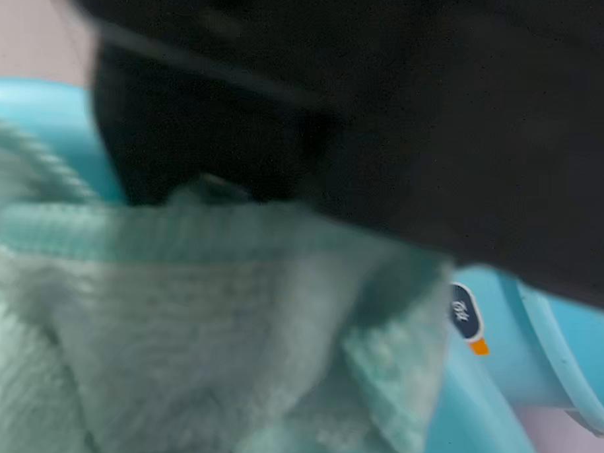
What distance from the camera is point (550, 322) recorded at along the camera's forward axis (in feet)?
1.222

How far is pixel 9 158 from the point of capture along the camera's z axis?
5.9cm

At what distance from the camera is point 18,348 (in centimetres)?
5.6

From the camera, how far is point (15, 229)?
55mm

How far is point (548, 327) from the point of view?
370 mm

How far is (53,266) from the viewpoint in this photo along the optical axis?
0.187 ft
